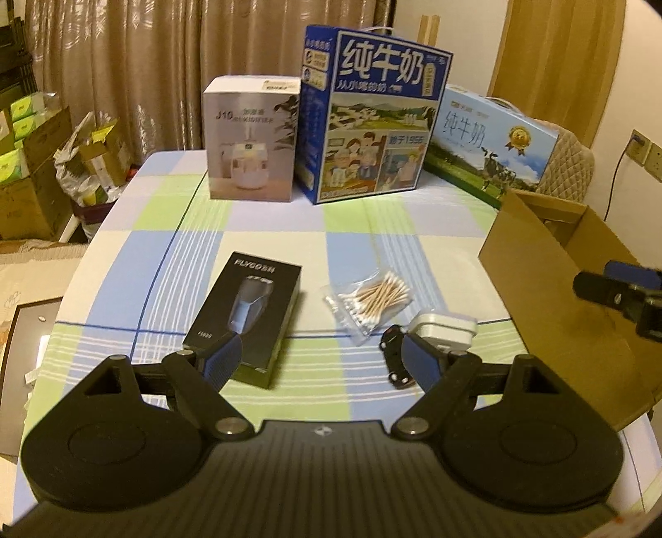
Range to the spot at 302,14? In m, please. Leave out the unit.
1.025

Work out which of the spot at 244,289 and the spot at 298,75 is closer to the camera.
spot at 244,289

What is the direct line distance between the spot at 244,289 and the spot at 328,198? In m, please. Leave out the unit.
0.254

